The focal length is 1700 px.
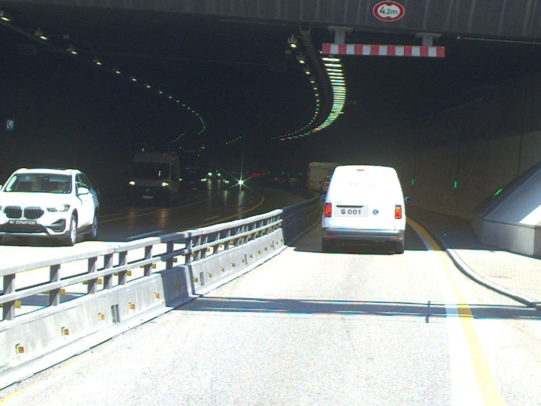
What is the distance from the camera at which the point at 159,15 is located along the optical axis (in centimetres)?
4080

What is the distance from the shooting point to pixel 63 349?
13737 millimetres

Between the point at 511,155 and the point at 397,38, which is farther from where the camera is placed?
the point at 511,155

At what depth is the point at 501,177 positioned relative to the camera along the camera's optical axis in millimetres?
60746

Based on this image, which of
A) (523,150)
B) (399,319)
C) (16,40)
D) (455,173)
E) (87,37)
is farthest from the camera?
(455,173)

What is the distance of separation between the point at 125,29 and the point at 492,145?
2202cm

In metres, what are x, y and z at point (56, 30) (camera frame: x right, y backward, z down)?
(-5.92, -47.01, -4.74)

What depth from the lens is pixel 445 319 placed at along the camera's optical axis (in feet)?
66.5

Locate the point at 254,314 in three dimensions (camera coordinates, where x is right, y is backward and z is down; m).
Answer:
(-0.19, -19.84, 1.29)

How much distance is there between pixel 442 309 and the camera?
2171 centimetres

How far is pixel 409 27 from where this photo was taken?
133 feet

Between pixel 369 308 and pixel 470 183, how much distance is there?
50214mm

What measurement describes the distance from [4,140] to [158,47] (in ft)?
80.0

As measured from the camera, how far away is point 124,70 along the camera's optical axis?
62032 millimetres

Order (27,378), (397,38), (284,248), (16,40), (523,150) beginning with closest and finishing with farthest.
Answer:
(27,378), (284,248), (397,38), (16,40), (523,150)

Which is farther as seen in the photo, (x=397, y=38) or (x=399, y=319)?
(x=397, y=38)

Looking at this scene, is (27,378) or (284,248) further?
(284,248)

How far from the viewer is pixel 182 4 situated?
40380 millimetres

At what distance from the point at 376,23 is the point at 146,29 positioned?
290 inches

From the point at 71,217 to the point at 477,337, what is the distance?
62.1 feet

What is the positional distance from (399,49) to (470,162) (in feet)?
101

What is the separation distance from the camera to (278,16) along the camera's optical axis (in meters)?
40.6

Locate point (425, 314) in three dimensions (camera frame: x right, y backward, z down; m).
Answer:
(1.90, -20.72, 1.35)
